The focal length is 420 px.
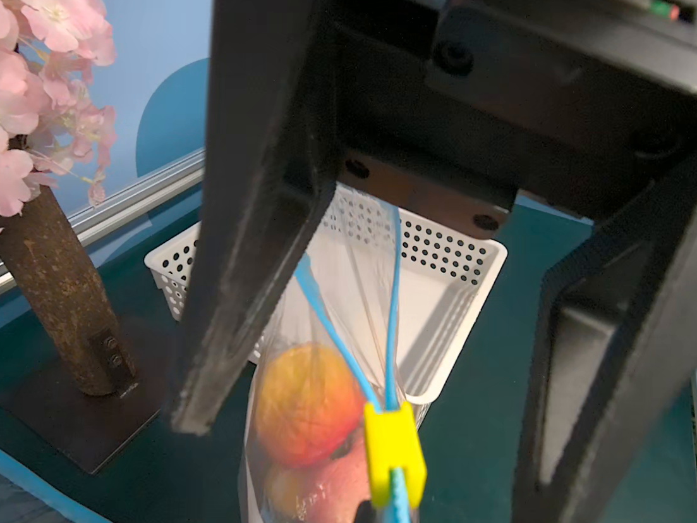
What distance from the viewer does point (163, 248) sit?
46.1cm

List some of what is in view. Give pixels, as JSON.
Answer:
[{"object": "yellow slider", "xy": [393, 456]}]

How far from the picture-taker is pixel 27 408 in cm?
40.8

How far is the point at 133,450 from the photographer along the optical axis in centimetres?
38.4

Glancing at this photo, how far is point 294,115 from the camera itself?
0.075m

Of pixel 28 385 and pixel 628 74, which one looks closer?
pixel 628 74

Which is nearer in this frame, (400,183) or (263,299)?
(263,299)

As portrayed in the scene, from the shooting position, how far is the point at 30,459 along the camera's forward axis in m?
0.378

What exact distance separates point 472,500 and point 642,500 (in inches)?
6.07

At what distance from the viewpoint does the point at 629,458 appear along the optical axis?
6.0 centimetres

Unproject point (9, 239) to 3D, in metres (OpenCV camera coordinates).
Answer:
(-0.225, -0.014, 0.302)

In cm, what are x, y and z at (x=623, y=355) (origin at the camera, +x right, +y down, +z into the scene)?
(4.1, 1.3, 6.1)

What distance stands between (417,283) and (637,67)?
0.490 meters

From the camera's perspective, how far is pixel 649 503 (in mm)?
353

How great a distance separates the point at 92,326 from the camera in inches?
14.16

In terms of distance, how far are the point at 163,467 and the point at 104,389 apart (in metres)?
0.091

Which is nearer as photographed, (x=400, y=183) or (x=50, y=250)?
(x=400, y=183)

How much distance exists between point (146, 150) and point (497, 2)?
0.610 m
